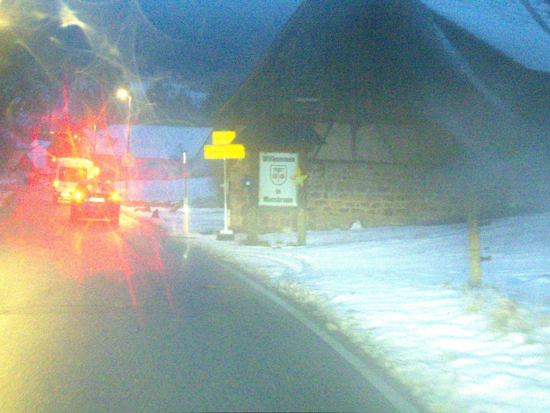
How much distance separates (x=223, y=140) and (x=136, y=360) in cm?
2146

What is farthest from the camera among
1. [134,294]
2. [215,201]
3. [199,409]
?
[215,201]

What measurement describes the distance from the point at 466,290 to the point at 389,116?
63.2 ft

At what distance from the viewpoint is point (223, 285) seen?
30976mm

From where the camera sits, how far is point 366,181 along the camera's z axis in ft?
111

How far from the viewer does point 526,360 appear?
31.3 ft

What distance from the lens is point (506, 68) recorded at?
107ft

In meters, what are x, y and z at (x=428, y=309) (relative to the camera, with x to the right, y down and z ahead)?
(1.70, 1.14, 13.06)

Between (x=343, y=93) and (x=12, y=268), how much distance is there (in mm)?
16535

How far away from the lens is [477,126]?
32.0 meters

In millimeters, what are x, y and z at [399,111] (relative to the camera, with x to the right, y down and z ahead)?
(3523, -2648, 33222)

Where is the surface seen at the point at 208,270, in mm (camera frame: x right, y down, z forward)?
(-1749, 1662, 30963)

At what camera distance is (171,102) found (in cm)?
3078

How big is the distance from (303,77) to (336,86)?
1157mm

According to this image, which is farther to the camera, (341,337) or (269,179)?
(269,179)

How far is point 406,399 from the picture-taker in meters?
8.43

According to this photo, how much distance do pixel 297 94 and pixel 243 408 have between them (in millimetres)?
27499

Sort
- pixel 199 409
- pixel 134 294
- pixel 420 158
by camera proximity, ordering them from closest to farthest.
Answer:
pixel 199 409 → pixel 134 294 → pixel 420 158

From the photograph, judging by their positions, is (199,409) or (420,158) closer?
(199,409)

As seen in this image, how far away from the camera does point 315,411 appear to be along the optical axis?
7895 millimetres

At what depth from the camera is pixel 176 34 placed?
100 feet

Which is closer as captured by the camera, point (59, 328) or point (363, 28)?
point (59, 328)

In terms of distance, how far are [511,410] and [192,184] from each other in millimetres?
23660
